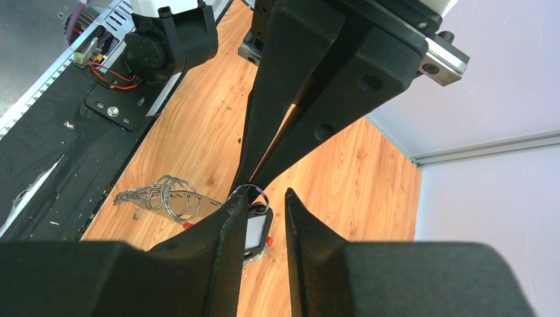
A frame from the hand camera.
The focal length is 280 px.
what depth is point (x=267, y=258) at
Approximately 48.4 centimetres.

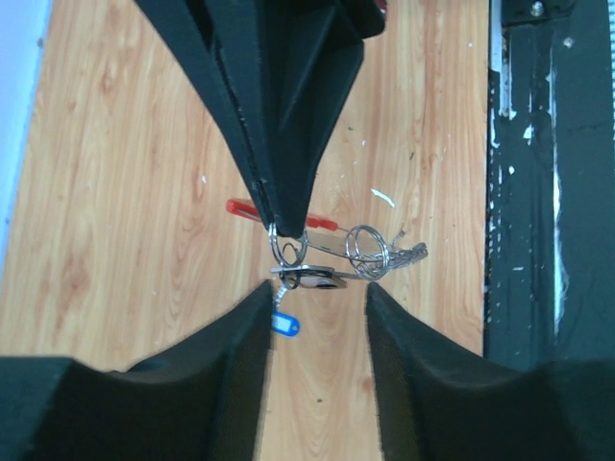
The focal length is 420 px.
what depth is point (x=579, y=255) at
Approximately 39.7 centimetres.

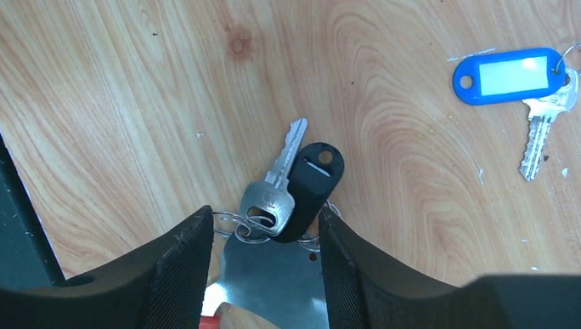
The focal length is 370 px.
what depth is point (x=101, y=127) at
Approximately 16.1 centimetres.

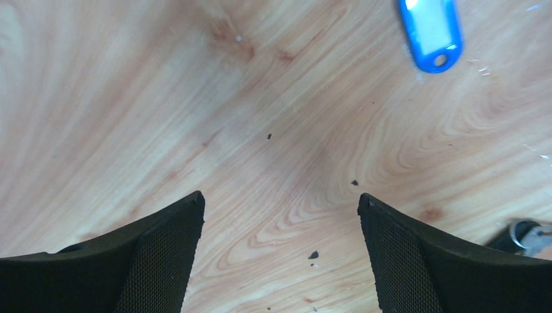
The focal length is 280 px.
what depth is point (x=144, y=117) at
Approximately 17.8 centimetres.

